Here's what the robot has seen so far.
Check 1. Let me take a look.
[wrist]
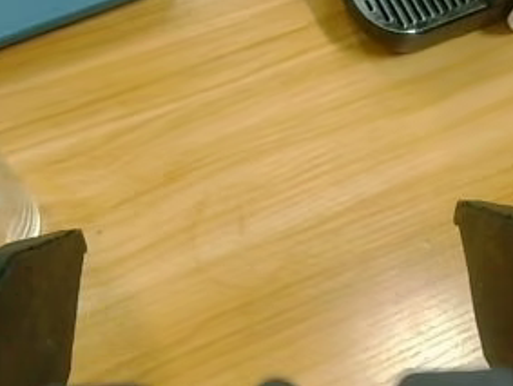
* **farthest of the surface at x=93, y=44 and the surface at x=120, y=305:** the surface at x=93, y=44
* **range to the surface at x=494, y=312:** 10.7 cm
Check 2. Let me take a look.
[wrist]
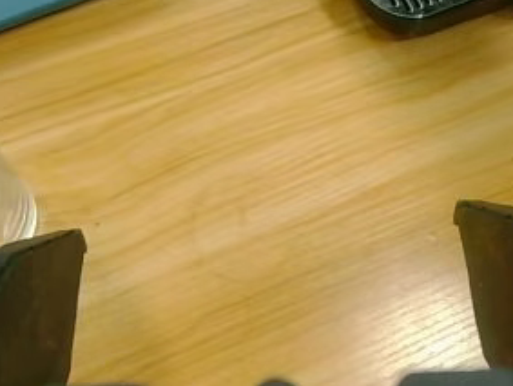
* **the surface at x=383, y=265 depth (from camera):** 28.4 cm
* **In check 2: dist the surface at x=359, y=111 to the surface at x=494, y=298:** 21.7 cm
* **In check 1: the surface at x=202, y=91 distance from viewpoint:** 31.8 cm
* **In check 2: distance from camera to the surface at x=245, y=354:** 26.1 cm
